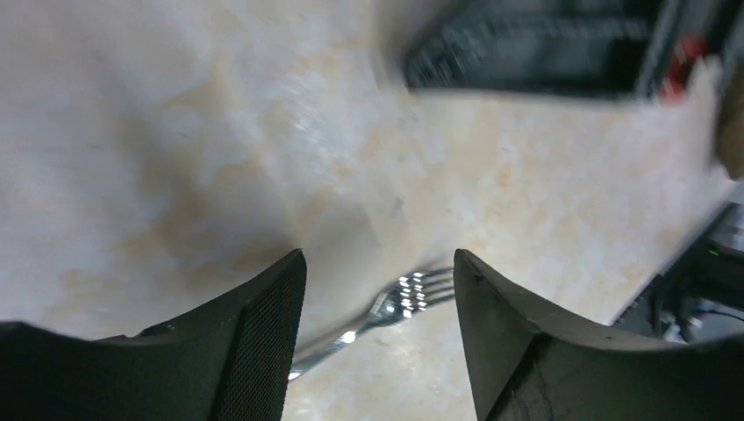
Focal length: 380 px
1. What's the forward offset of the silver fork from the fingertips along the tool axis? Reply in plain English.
The forward distance from the fingertips along the approach axis to the silver fork is 1.4 cm.
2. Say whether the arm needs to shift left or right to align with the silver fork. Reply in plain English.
Horizontally, the silver fork is offset from the gripper to the right.
